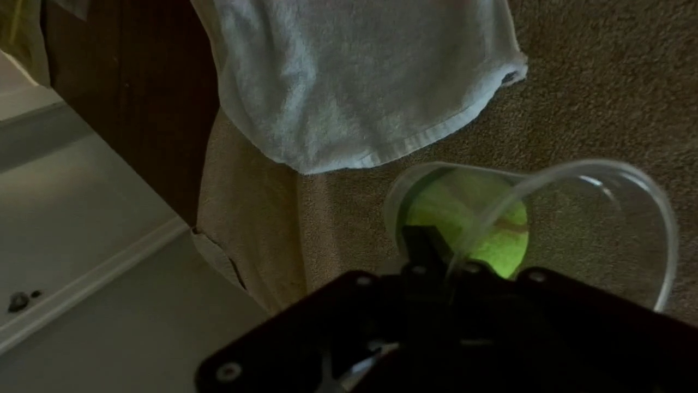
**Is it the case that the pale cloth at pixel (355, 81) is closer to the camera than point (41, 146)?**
yes

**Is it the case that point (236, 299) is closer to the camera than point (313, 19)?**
no

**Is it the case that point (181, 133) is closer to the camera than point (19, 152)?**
yes

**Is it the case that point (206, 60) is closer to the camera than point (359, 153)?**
no

